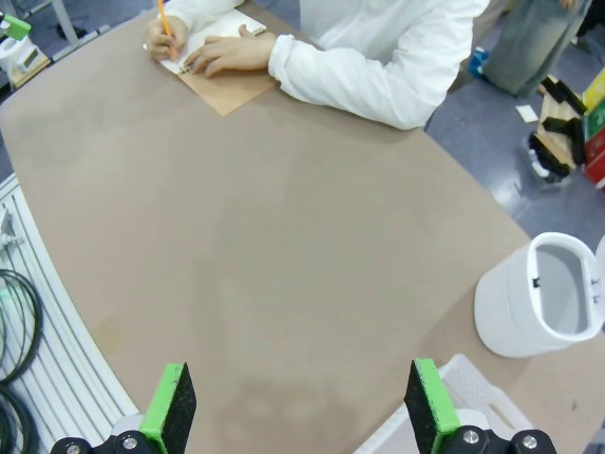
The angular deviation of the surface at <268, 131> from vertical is 90°.
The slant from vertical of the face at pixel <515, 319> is 0°.
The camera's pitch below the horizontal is 65°.
